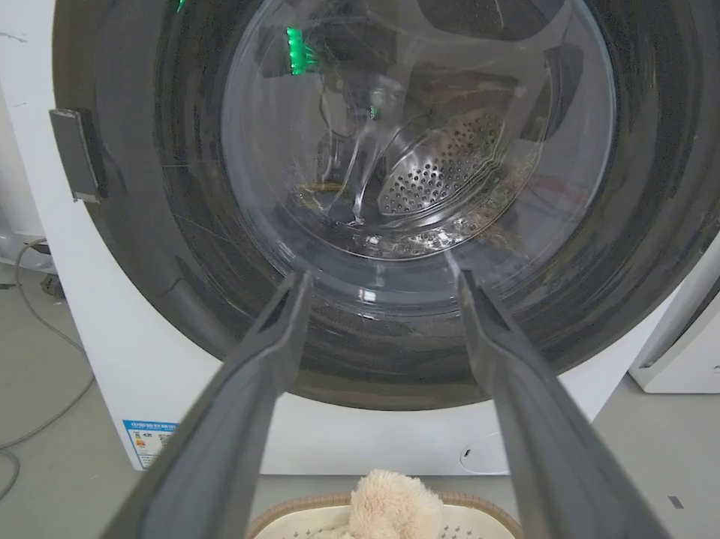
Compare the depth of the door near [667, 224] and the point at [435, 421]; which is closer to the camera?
The door near [667, 224].

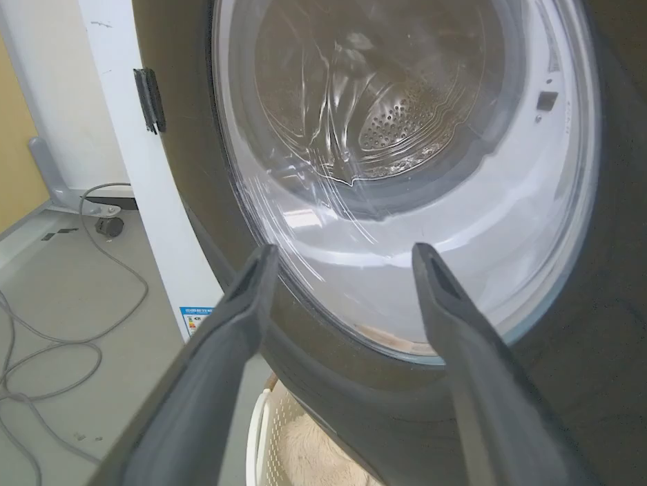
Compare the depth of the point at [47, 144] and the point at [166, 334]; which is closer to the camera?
The point at [166, 334].

